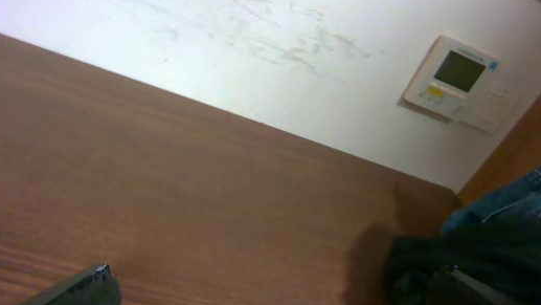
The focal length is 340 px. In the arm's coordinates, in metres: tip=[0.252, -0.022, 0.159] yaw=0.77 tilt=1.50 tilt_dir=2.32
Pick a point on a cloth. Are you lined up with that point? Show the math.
Cloth: at (524, 240)
Going straight down, the gripper lands: below the image
Gap right in the image ≈ 0.245 m
Gap up in the image ≈ 0.155 m
Image right, in the arm's axes = (cos(yaw), sin(yaw)) = (cos(0.77), sin(0.77)) = (0.718, 0.696)
Image up, in the arm's axes = (-sin(yaw), cos(yaw)) = (-0.696, 0.718)
Move = gap right * image right + gap up * image up = 0.245 * (0.718, 0.696) + 0.155 * (-0.696, 0.718) = (0.068, 0.282) m
Goal = tip + move = (0.252, -0.022) + (0.068, 0.282) = (0.320, 0.260) m
Length of the move = sqrt(0.068^2 + 0.282^2) = 0.290 m
Lined up (within 0.02 m)? 0.290 >= 0.02, so no
